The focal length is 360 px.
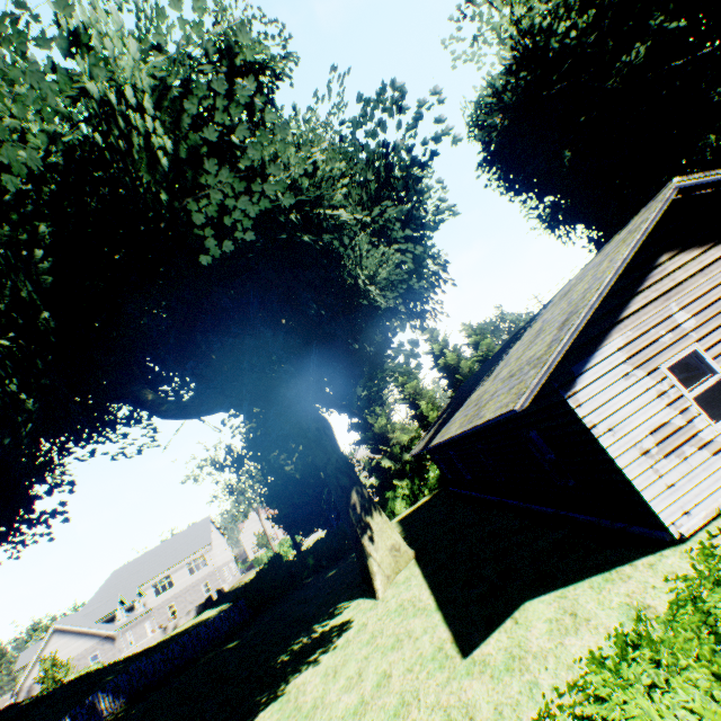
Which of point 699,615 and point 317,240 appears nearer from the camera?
point 699,615

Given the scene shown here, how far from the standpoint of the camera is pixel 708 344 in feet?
25.2

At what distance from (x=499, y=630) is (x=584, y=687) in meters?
5.51

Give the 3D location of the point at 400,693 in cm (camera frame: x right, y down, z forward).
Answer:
(82, 681, 738)

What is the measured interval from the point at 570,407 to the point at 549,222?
93.1 feet

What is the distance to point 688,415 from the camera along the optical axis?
728 cm

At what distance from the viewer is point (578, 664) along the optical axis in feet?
17.9

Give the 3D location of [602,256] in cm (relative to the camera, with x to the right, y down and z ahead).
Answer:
(662, -286, 988)

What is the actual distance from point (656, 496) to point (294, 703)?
10.3 meters

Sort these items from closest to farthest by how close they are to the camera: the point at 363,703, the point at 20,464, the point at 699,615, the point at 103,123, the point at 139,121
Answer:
the point at 699,615, the point at 139,121, the point at 103,123, the point at 363,703, the point at 20,464

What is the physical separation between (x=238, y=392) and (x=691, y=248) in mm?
13343

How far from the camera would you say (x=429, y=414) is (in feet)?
112

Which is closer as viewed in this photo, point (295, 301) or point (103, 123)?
point (103, 123)

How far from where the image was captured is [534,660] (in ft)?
19.8

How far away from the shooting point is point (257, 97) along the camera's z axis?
29.5ft

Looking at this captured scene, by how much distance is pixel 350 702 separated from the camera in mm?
8141

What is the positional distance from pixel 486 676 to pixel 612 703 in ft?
15.9

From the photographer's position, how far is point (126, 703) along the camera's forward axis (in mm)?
17422

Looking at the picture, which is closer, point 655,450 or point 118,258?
point 655,450

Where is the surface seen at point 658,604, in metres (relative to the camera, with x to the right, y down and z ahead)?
(4.64, 3.80, 5.62)

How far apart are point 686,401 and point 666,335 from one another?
1.45 m

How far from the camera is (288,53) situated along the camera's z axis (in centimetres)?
991

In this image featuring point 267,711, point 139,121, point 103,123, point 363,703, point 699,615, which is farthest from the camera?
point 267,711
